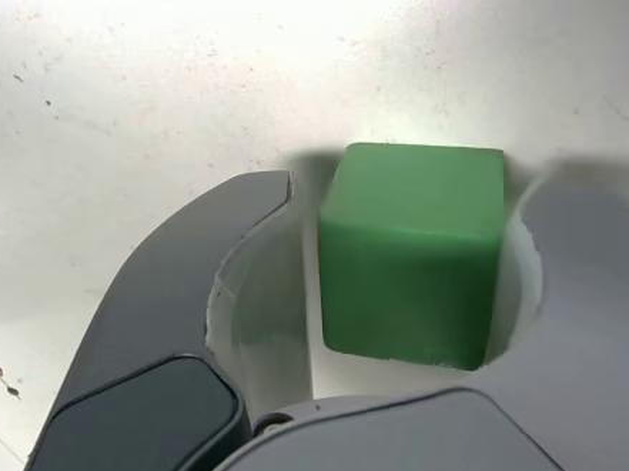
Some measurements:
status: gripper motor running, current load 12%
Which one is deeper in the image, the green cube @ (410, 254) or the point at (624, 396)?
Answer:
The green cube @ (410, 254).
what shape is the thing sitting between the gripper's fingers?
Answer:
a cube
the depth at the point at (378, 72)?
Answer:
13.8 centimeters.
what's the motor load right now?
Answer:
12%
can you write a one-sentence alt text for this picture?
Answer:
a green block sits between the grey fingers of a gripper on a scuffed white surface.
If I drew a straight line from the point at (187, 156) to the point at (452, 154), how long would it be?
Answer:
7.7 centimeters.
Please determine how far apart the green cube @ (410, 254) and the point at (624, 396) are.
Answer:
5.6 centimeters.
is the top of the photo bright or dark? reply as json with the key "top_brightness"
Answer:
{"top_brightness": "bright"}
